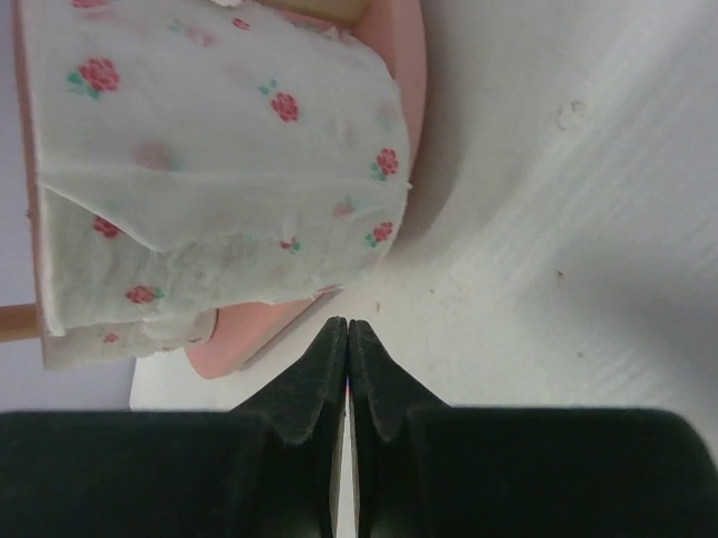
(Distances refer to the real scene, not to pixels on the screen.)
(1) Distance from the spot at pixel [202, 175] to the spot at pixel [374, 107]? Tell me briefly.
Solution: Roughly 67 mm in a straight line.
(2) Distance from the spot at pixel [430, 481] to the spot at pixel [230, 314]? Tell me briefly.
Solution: Roughly 334 mm in a straight line.
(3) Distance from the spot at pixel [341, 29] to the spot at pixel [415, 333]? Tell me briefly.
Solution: Roughly 135 mm in a straight line.
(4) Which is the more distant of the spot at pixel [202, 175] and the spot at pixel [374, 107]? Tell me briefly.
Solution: The spot at pixel [374, 107] lies farther out.
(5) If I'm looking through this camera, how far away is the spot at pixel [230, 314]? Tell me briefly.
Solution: I'd say 350 mm.
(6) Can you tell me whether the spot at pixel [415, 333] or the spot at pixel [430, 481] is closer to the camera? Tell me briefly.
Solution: Going with the spot at pixel [430, 481].
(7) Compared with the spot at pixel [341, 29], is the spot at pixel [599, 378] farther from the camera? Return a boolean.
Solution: False
